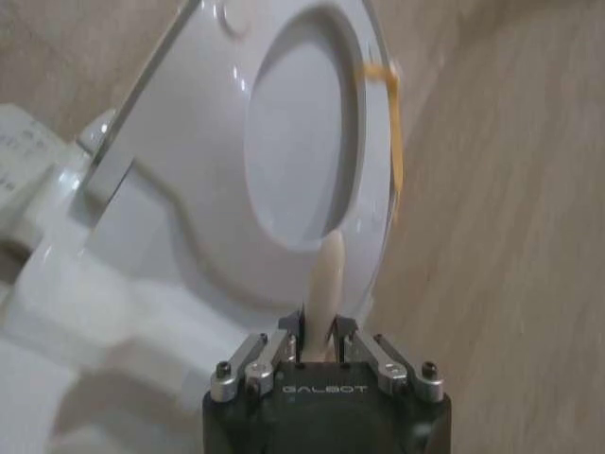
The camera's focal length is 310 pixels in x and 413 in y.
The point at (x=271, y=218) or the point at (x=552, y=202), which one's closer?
the point at (x=271, y=218)

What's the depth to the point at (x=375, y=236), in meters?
0.489 m

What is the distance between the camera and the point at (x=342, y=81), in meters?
0.535 m

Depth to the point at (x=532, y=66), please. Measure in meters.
0.822 m

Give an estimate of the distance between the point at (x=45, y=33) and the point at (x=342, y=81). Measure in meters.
0.476 m

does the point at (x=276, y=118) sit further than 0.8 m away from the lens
nope

